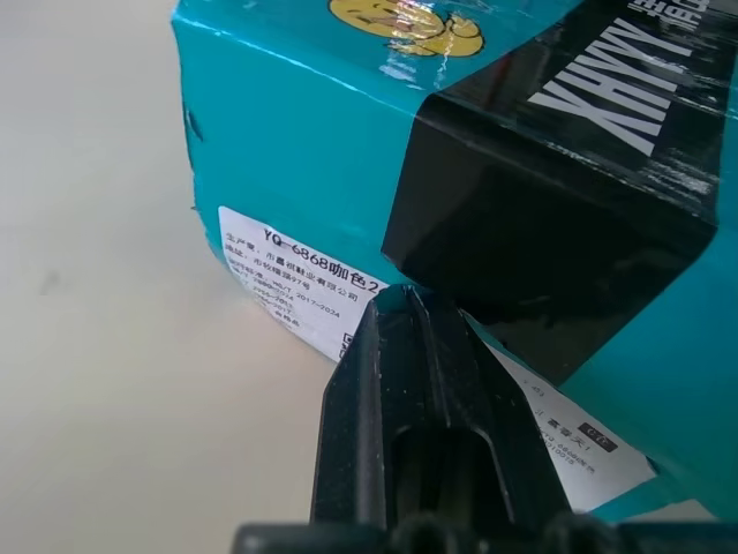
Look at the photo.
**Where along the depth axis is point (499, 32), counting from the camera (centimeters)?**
8.8 centimeters

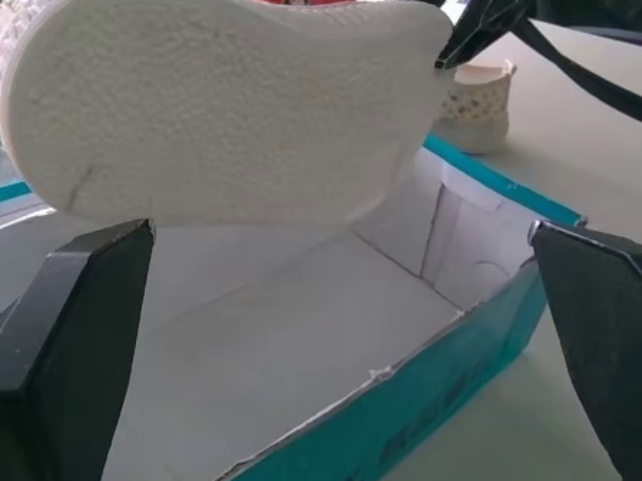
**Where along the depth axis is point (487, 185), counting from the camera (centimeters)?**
25.0 centimeters

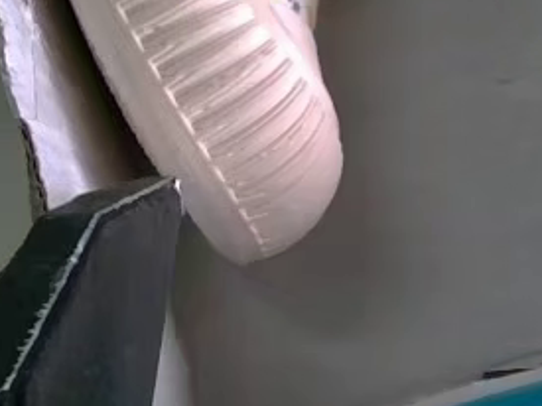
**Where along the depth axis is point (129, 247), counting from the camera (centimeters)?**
8.3 centimeters

